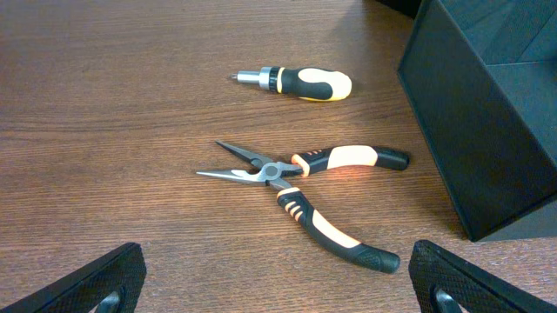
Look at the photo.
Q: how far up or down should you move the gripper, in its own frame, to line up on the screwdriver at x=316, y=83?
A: 2.0cm up.
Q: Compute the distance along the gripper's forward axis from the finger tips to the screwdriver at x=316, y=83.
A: Around 18.4cm.
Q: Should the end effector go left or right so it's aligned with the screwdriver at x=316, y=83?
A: Right.
